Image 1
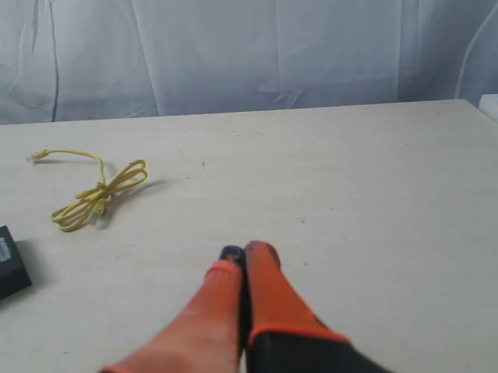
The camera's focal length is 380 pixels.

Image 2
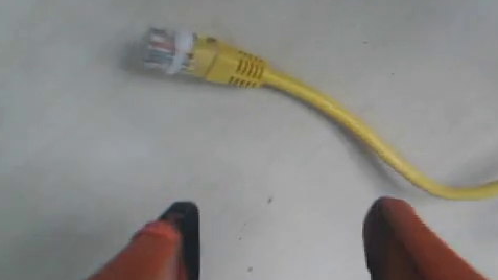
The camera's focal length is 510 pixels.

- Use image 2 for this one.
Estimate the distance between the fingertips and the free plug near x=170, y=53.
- Around 6.2 cm
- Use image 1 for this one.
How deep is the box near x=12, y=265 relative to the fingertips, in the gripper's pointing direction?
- Around 20.6 cm
